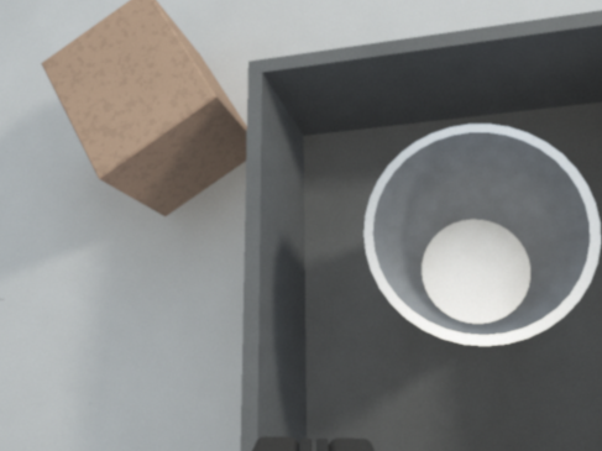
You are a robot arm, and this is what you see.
Q1. Which of these two is further from the camera: the cup seen at <482, 234>, pixel <376, 9>?
[A] pixel <376, 9>
[B] the cup seen at <482, 234>
A1. [A] pixel <376, 9>

Q2. please estimate depth for the box seen at <147, 106>
[A] 0.17 m
[B] 0.26 m
A2. [B] 0.26 m

Q3. How far into the scene is pixel <507, 292>, counting from the camera?
[A] 1.23 m
[B] 0.57 m
[C] 0.26 m
A3. [C] 0.26 m

Q4. what's the real distance pixel <188, 194> to pixel <57, 325>
[A] 0.10 m
[B] 0.16 m
A4. [A] 0.10 m

Q5. which is nearer, pixel <57, 325> or the bin seen at <429, 392>
[A] pixel <57, 325>
[B] the bin seen at <429, 392>
A5. [B] the bin seen at <429, 392>

Q6. If you stretched a string from the cup seen at <482, 234> straight to pixel <507, 292>, how long would it be? Report lengths in meters. Roughly is fine.
A6. 0.03 m

